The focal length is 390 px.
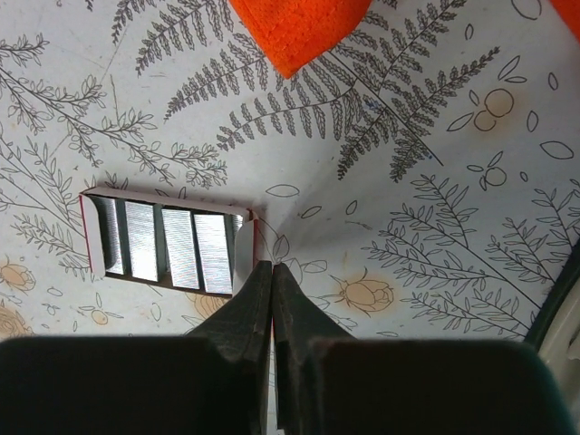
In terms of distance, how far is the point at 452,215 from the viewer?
0.464 ft

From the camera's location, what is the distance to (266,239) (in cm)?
15.8

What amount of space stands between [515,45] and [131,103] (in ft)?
0.417

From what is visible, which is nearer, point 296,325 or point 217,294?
point 296,325

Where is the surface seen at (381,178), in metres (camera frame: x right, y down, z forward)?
(0.032, -0.014, 0.140)

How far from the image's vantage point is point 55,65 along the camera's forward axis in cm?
14.1

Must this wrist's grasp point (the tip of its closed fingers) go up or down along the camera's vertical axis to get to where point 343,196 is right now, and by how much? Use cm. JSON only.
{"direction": "up", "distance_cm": 2.8}

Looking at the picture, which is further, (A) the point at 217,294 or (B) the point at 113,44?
(A) the point at 217,294

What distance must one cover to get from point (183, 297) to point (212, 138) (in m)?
0.078

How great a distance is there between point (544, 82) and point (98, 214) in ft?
0.535

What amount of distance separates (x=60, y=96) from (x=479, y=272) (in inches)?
6.79

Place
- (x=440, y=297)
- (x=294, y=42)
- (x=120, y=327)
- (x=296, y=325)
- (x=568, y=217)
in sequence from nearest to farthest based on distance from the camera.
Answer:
1. (x=296, y=325)
2. (x=294, y=42)
3. (x=568, y=217)
4. (x=440, y=297)
5. (x=120, y=327)

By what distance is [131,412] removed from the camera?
29mm

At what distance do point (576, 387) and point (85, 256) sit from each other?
206mm

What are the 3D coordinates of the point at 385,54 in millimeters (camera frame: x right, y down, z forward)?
(29, -50, 123)

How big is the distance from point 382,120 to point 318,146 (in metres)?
0.023

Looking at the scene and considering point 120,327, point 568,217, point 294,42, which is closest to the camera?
point 294,42

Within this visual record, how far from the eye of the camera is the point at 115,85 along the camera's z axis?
0.461ft

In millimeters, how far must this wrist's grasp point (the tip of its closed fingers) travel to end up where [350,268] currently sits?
32

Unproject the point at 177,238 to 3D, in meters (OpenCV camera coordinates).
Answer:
(-0.046, 0.009, 0.157)

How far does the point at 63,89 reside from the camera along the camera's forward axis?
14.4 centimetres

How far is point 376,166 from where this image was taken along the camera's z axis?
5.44 inches

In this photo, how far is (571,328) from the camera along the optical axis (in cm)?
14.1

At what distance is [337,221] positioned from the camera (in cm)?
15.0

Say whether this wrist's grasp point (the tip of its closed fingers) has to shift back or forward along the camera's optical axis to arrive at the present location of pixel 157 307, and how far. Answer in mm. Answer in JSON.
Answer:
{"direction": "forward", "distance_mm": 35}

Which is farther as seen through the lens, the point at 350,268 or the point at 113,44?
the point at 350,268

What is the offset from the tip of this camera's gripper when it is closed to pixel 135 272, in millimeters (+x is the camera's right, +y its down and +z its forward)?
(-61, 4, 20)
